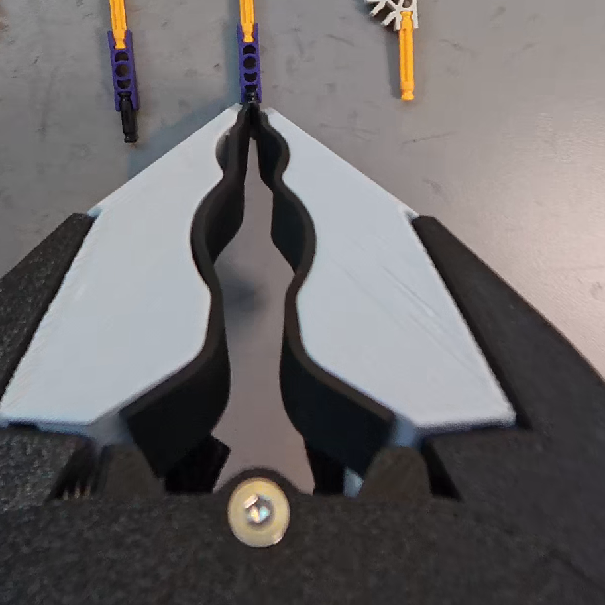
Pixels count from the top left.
Q1. For the spot at pixel 385,220 and the spot at pixel 40,384, how much farther from the camera is the first? Report lengths in cm.
A1. The gap is 3 cm.

Q2. How far is the spot at pixel 269,418 from me, looking through this camera? Report lengths in cm.
A2. It's 18 cm away.

Q3. What's the spatial distance between the spot at pixel 560,242 and the spot at pixel 240,199? Report lengths in cm.
A3. They're about 10 cm apart.

Q4. Is it the spot at pixel 301,580 or the spot at pixel 560,242 that's closer to the camera?
A4. The spot at pixel 301,580 is nearer the lens.

Q5. Of the spot at pixel 456,118 and the spot at pixel 240,199, is the latter farther from the camera?
A5. No.

Q6. I'd like to know the distance between the spot at pixel 301,580 and the spot at pixel 40,384. Report lengths in cm.
A6. 4 cm or so.

